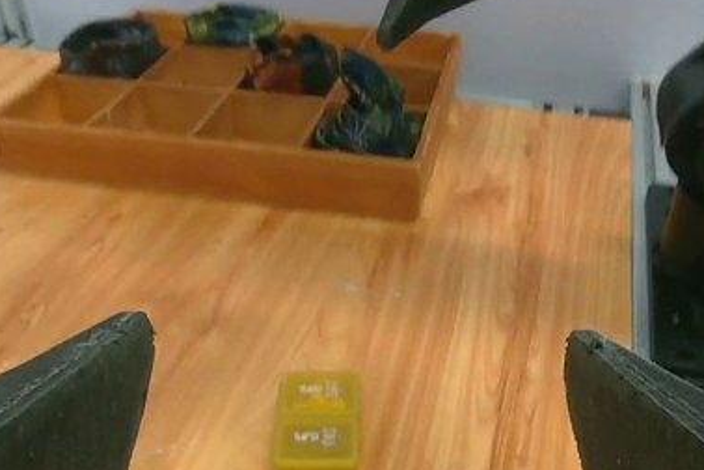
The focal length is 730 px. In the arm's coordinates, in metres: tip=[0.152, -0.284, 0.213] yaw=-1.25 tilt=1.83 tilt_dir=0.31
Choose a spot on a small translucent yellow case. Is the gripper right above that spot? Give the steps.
Small translucent yellow case: pixel (321, 416)
Going straight down, the gripper lands: below the picture
Error right in the picture ≈ -0.026 m
Error up in the picture ≈ 0.134 m
Picture right, in the arm's axes = (cos(yaw), sin(yaw)) = (cos(-1.25), sin(-1.25)) = (0.315, -0.949)
Picture up, in the arm's axes = (-sin(yaw), cos(yaw)) = (0.949, 0.315)
Move = error right × picture right + error up × picture up = -0.026 × (0.315, -0.949) + 0.134 × (0.949, 0.315) = (0.119, 0.067) m
Target = tip + move = (0.152, -0.284) + (0.119, 0.067) = (0.271, -0.217) m
Length of the move = √(0.119² + 0.067²) = 0.137 m
Lined up (within 0.02 m)? 0.137 ≥ 0.02, so no
